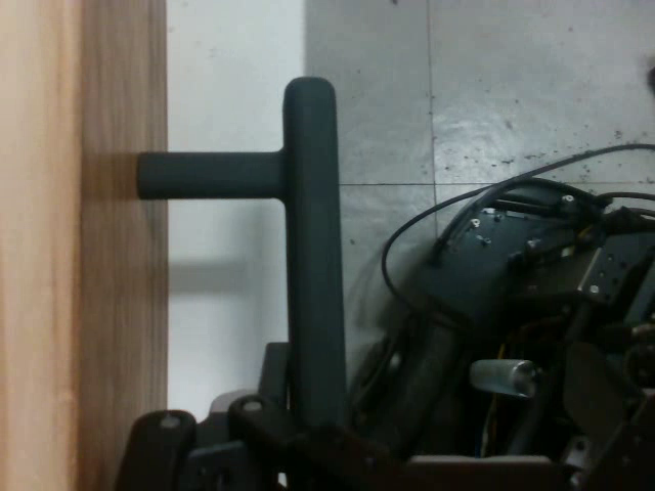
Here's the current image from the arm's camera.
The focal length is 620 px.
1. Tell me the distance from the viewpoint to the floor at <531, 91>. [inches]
Around 33.0 inches.
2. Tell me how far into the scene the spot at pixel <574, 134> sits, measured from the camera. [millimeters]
Roughly 836 millimeters.
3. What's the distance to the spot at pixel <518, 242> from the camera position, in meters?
Looks like 0.662 meters.
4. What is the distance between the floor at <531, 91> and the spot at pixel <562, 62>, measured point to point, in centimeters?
About 6.2 centimeters.
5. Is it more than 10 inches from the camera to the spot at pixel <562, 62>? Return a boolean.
true
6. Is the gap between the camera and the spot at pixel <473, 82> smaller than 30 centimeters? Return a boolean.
false
